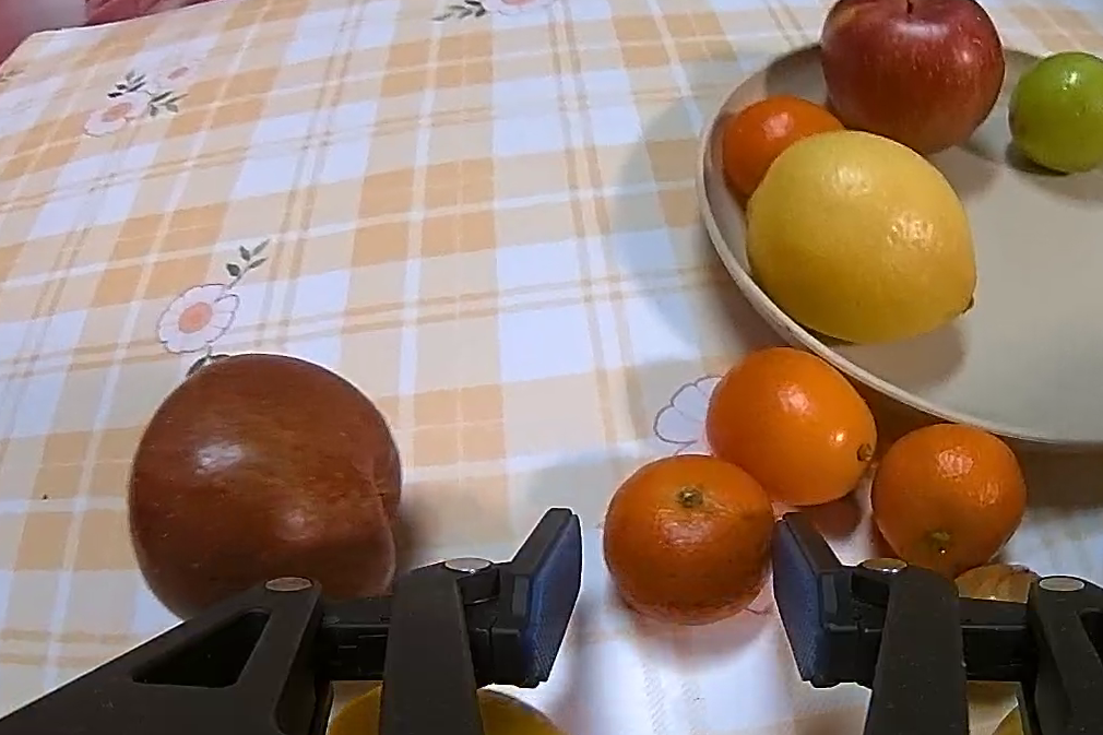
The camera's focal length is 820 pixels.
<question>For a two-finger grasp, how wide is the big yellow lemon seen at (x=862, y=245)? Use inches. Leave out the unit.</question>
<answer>2.3</answer>
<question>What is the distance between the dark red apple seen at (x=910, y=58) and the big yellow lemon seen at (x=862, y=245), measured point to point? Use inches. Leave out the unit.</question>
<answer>3.3</answer>
